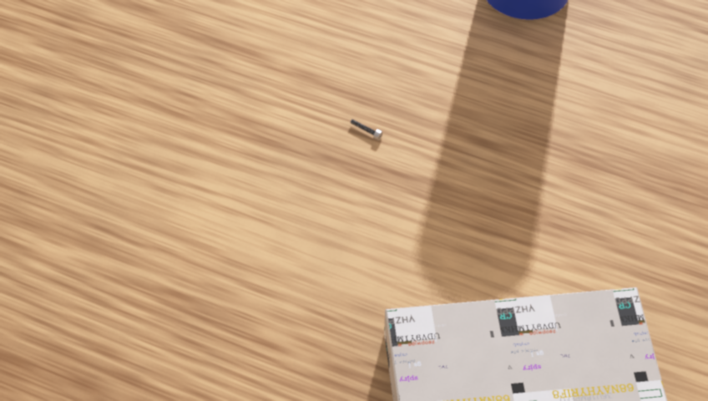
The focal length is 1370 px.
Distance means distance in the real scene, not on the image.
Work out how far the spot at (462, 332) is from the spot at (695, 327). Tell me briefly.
About 122 millimeters apart.
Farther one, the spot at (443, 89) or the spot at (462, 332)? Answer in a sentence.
The farther one is the spot at (443, 89).
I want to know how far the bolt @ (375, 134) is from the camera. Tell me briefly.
Roughly 747 millimeters.
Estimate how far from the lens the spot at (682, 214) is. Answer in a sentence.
I'd say 724 millimeters.
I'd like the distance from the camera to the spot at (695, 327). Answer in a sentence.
I'd say 684 millimeters.
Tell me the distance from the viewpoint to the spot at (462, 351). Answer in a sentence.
It's roughly 647 millimeters from the lens.
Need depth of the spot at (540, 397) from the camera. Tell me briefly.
Approximately 634 millimeters.
